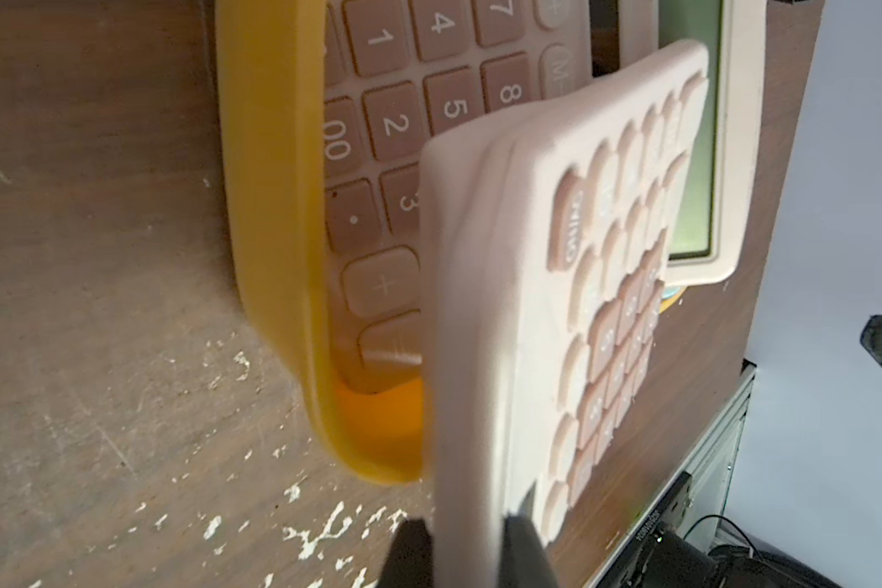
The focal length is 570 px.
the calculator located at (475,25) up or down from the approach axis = up
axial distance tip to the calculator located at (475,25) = 9 cm
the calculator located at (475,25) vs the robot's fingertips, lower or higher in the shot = higher
